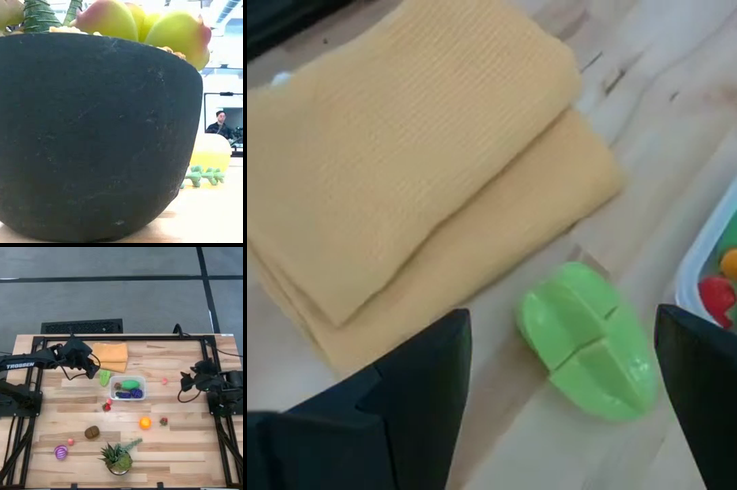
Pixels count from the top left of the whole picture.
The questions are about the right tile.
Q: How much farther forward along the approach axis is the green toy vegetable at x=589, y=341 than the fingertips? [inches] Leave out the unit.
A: 2.8
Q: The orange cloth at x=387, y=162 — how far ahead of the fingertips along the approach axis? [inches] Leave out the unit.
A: 4.1
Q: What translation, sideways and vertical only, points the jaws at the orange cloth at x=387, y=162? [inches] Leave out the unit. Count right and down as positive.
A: -2.8, -1.0
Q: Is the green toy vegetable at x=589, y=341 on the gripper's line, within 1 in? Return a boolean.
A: false
